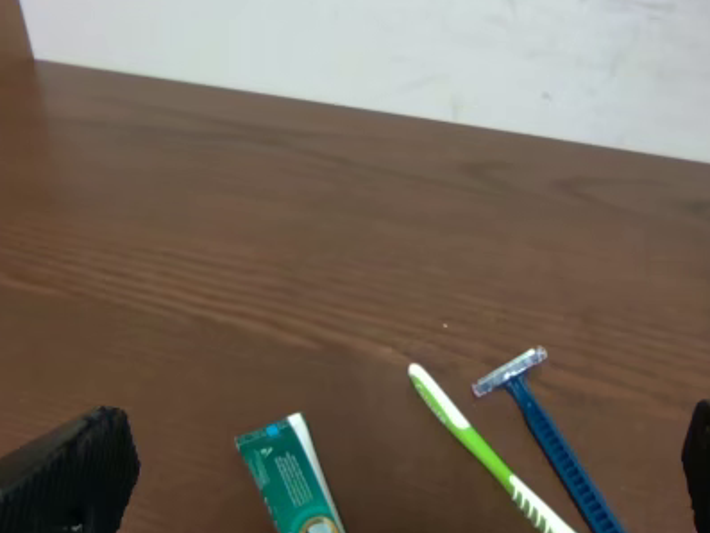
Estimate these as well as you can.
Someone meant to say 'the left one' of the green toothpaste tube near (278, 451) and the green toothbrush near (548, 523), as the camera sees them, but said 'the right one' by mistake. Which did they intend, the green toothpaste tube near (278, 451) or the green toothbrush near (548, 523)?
the green toothpaste tube
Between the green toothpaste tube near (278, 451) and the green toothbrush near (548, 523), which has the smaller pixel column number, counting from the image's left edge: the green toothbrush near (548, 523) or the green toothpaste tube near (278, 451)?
the green toothpaste tube
